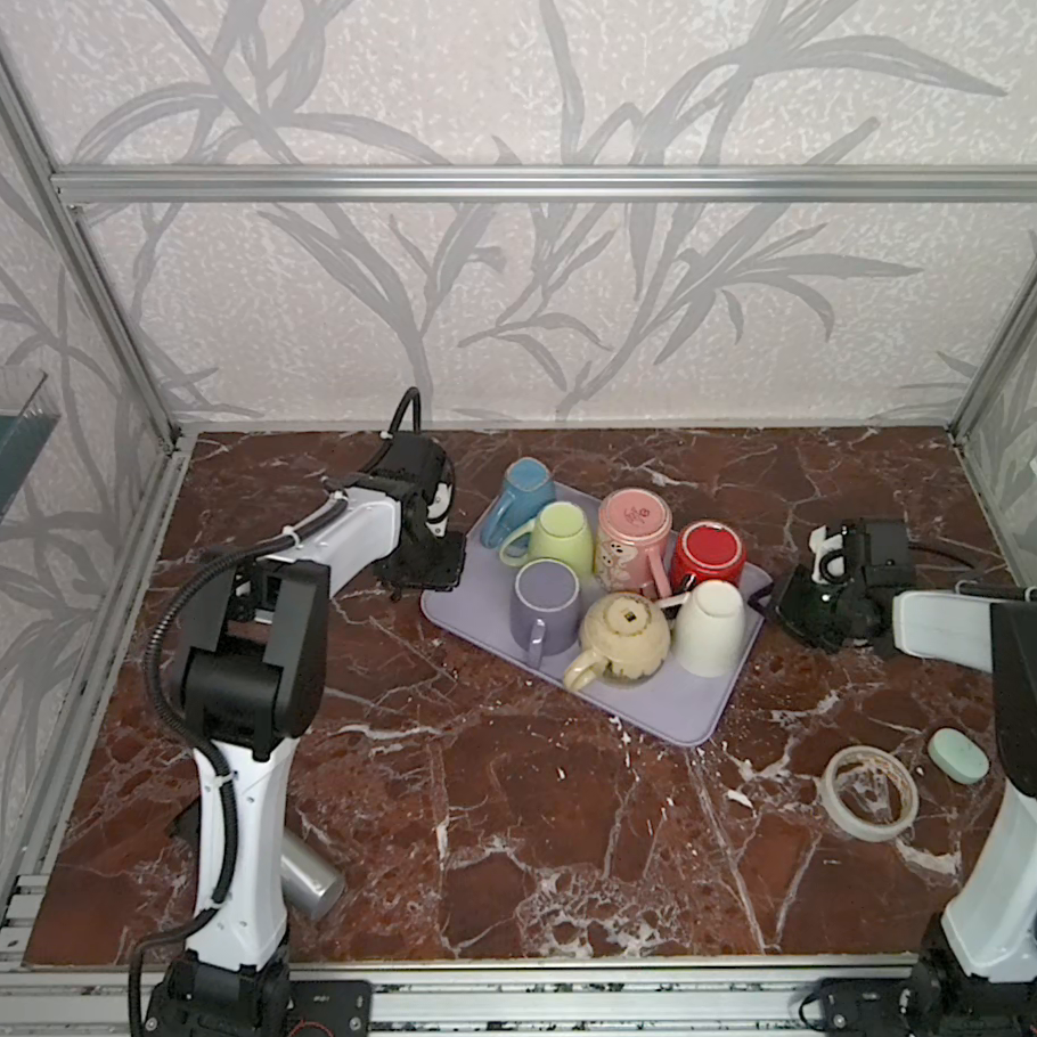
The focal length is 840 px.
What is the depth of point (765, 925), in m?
0.81
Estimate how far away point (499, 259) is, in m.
1.07
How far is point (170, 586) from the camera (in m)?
1.07
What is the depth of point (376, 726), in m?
0.95
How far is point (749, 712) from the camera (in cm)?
95.4
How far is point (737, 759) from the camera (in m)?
0.92
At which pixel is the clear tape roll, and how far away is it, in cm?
(868, 793), 89.6 cm
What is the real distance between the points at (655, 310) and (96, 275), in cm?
71.7
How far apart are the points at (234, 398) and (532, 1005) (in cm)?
89.3
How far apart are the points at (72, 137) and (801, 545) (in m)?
1.00
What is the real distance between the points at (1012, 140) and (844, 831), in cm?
78.8
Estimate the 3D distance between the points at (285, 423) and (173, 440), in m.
0.16
